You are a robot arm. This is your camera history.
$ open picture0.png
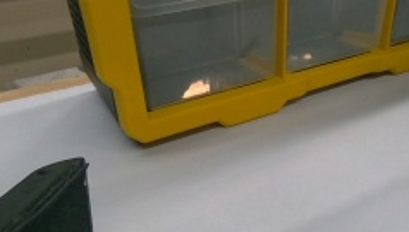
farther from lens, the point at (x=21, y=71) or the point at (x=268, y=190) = The point at (x=21, y=71).
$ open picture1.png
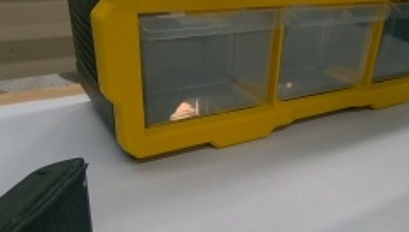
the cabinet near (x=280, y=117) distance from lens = 32.8 cm.
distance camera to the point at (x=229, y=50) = 29.0 cm.
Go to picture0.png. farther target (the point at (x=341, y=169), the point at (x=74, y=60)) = The point at (x=74, y=60).
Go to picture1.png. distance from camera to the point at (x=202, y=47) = 27.8 cm.
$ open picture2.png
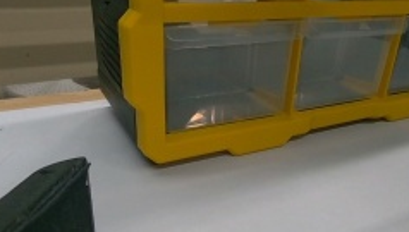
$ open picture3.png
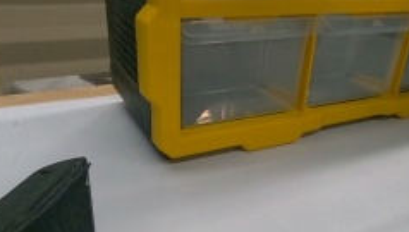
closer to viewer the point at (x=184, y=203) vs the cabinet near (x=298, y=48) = The point at (x=184, y=203).
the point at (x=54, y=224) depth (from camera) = 7.6 cm.
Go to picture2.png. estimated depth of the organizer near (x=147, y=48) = 24.2 cm.
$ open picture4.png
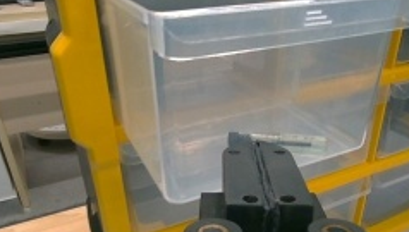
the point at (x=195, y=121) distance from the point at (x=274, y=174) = 6.1 cm.
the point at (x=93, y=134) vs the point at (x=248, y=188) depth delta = 12.7 cm.
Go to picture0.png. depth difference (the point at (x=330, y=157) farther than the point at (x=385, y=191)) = 3.6 cm.
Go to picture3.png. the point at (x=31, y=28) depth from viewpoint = 128.9 cm.
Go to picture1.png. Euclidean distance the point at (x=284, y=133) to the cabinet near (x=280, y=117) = 1.7 cm.
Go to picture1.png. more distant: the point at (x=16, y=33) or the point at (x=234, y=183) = The point at (x=16, y=33).
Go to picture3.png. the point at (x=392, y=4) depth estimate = 33.0 cm.
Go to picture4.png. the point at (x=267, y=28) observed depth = 13.1 cm.
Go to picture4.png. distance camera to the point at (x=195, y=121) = 15.2 cm.
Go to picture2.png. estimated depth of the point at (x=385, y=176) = 28.8 cm.
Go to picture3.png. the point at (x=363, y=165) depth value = 29.7 cm.
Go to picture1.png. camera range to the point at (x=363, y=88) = 37.6 cm.
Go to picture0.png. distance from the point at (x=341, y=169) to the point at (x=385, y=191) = 3.1 cm.
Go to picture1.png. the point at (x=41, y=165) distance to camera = 27.6 cm.
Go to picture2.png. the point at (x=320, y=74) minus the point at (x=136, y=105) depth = 8.6 cm.
